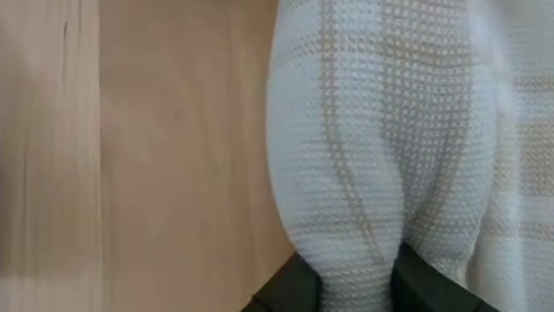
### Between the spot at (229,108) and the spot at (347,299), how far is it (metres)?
That's roughly 0.057 m.

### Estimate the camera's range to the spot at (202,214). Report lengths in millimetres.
The camera is 112 mm from the spot at (202,214).

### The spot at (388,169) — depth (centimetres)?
It's 9.0 cm away.

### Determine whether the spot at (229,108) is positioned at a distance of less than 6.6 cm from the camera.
nope

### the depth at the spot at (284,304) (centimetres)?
The camera is 7.1 cm from the spot at (284,304).

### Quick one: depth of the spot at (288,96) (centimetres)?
I'd say 9.3 cm.

